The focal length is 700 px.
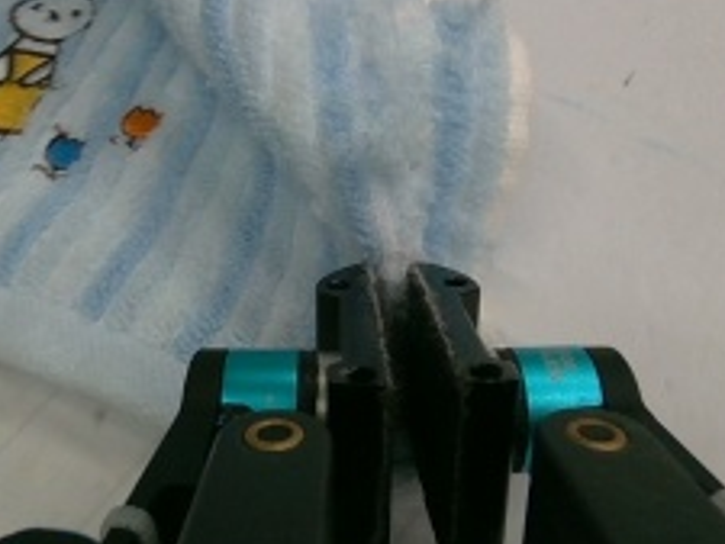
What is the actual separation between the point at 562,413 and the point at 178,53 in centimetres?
11.1

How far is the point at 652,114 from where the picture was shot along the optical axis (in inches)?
5.55

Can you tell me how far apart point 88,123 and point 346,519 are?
101mm

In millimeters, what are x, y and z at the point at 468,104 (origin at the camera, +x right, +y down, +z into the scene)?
(17, -27, 114)

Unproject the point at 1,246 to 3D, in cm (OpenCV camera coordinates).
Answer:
(-6.5, -0.5, 12.3)

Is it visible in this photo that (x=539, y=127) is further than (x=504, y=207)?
Yes

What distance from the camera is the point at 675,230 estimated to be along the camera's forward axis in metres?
0.13

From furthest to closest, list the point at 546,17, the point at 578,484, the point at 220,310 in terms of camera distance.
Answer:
the point at 546,17 > the point at 220,310 > the point at 578,484

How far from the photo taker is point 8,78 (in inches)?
5.74

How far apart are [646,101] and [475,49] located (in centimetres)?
4.5

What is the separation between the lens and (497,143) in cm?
11.2

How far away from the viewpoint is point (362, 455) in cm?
7.5

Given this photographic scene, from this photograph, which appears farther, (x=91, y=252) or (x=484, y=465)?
(x=91, y=252)

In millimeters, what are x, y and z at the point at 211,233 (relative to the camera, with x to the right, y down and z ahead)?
(-25, -6, 112)

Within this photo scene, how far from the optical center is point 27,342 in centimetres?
11.4

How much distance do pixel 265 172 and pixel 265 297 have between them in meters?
0.03

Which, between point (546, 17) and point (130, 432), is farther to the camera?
point (546, 17)

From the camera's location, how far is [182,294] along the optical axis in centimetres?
10.4

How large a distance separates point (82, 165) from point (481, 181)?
0.252 feet

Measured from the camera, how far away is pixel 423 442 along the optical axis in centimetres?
8.6

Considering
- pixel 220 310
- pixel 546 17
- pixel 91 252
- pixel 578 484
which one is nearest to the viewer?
pixel 578 484

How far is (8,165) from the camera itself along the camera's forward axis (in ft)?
0.44

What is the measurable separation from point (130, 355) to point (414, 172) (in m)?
0.05
